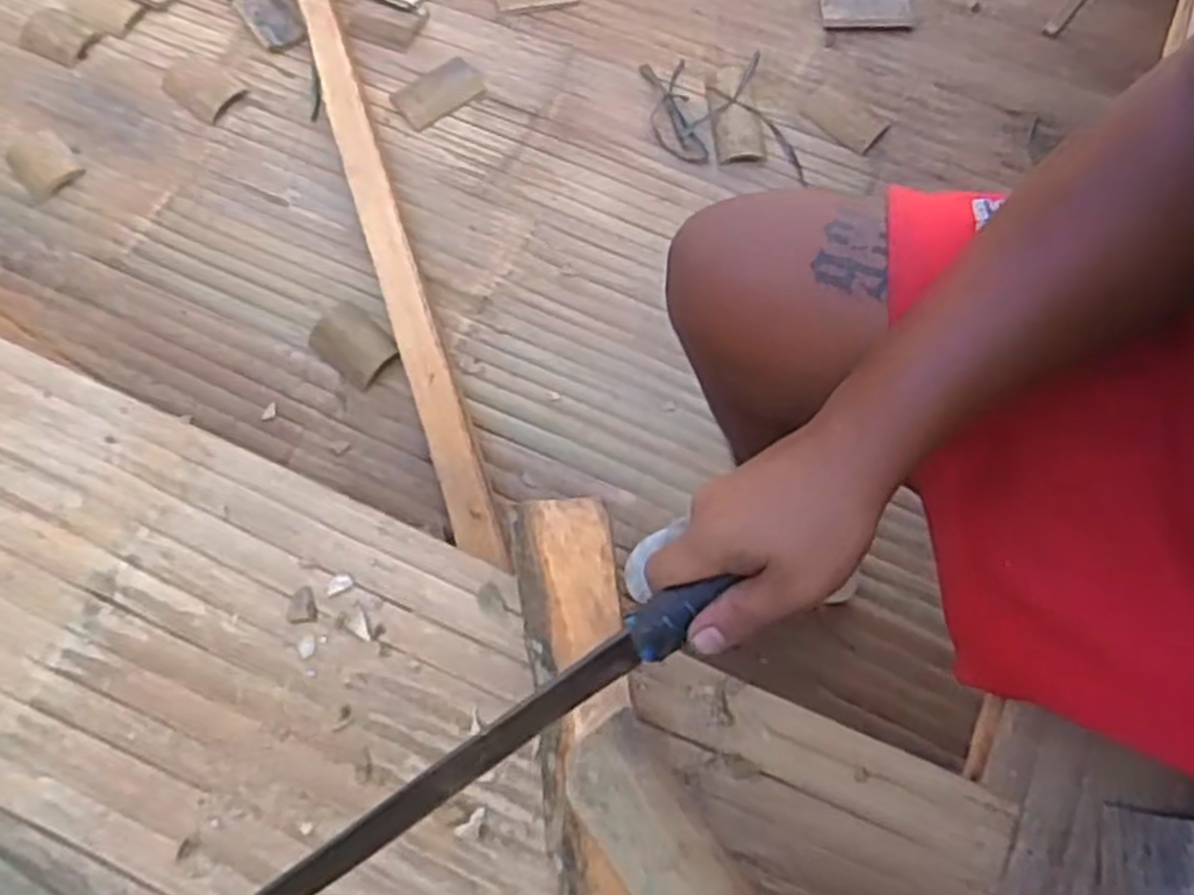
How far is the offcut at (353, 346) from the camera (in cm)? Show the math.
Edges: (322, 314), (384, 372)
Physical size: about 10.5 cm
Apparent size = sqrt((384 - 322)^2 + (372 - 314)^2) = 85 px
Focal length: about 880 px
Distance from the camera = focal length * physical size / apparent size = 880 * 10.5 / 85 = 108.7 cm
